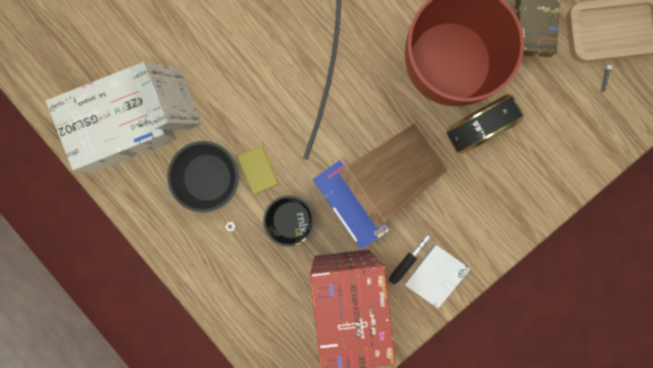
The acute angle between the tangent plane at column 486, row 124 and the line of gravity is 78 degrees.
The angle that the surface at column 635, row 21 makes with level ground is 0 degrees.
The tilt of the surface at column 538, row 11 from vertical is 90 degrees.
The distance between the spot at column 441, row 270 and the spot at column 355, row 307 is 23.7 cm.
